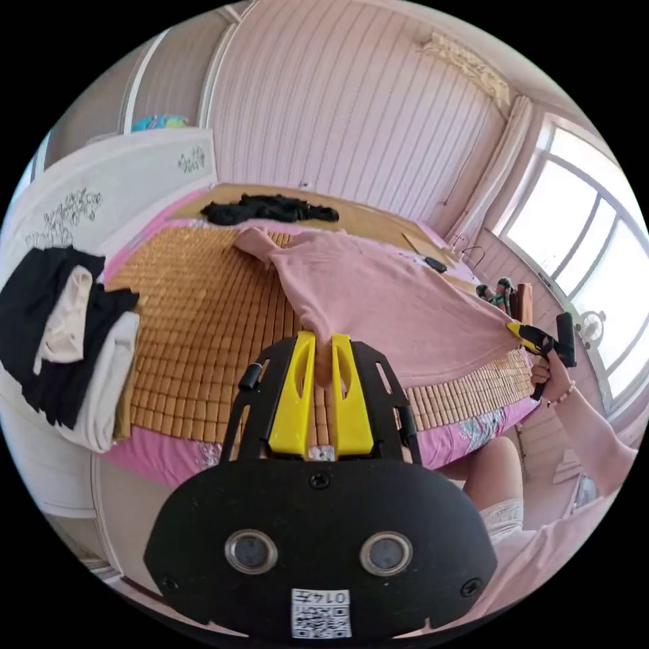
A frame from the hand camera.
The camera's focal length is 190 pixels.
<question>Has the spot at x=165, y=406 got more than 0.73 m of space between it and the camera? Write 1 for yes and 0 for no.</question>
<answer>0</answer>
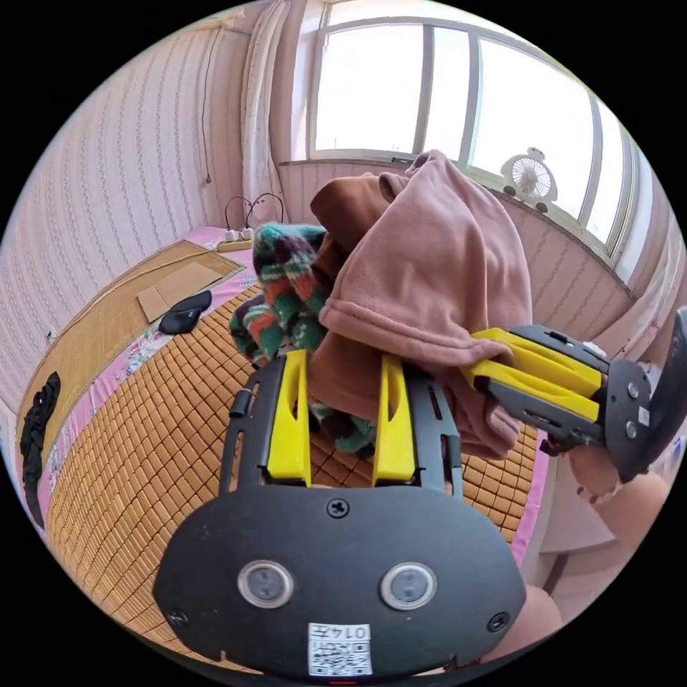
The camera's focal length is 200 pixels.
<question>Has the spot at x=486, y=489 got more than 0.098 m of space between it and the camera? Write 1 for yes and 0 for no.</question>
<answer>1</answer>
